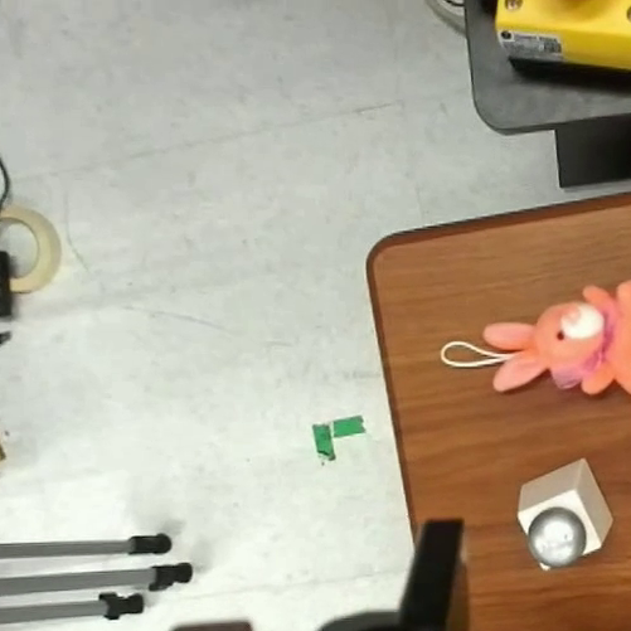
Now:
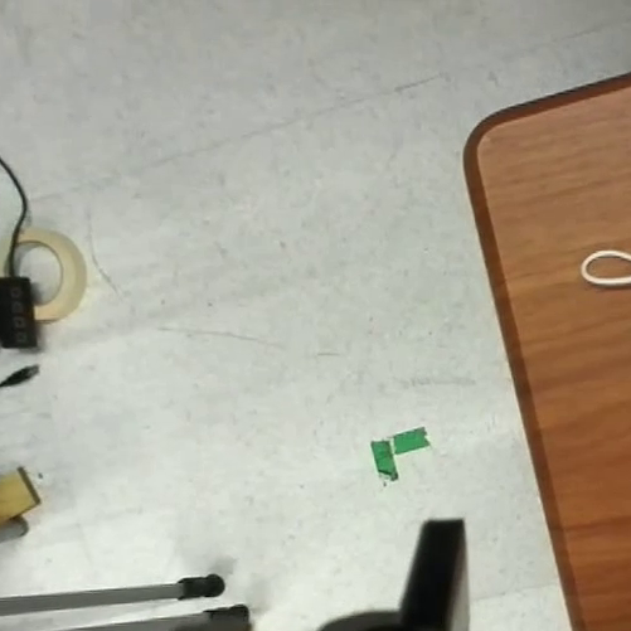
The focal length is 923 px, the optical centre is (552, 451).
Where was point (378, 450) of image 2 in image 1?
[319, 432]
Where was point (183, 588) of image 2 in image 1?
[133, 545]
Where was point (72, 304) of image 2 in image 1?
[46, 278]
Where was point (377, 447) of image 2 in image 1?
[318, 430]
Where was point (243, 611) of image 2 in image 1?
[188, 569]
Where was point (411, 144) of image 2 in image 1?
[366, 162]
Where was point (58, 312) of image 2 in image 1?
[32, 285]
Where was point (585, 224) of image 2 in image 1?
[446, 321]
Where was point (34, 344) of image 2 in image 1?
[8, 313]
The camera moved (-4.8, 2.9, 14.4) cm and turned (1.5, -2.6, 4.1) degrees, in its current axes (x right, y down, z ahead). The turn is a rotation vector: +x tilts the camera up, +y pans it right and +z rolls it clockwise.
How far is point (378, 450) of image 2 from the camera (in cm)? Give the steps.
Match in image 1: (319, 432)
Lens distortion: small
With the camera's turn undone = (319, 432) rotated by (-1.5, 2.6, -4.1) degrees = (363, 471)
Disparity in y = 471 - 450 = 21 px
Pixels from centre = 471 - 451 = 20 px
Depth = (focal length * move down - pixels from centre * move ahead) / disparity = (923 * 2.9 - 20 * 14.4) / 21 = (2676.7 - 288) / 21 = 2388.7 / 21 = 113.7 cm
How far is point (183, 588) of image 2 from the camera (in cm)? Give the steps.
Match in image 1: (133, 545)
Lens distortion: small
With the camera's turn undone = (133, 545) rotated by (-1.5, 2.6, -4.1) degrees = (190, 595)
Disparity in x = 190 - 183 = 7 px, too small to triangulate
Depth by eye: about 114.4 cm
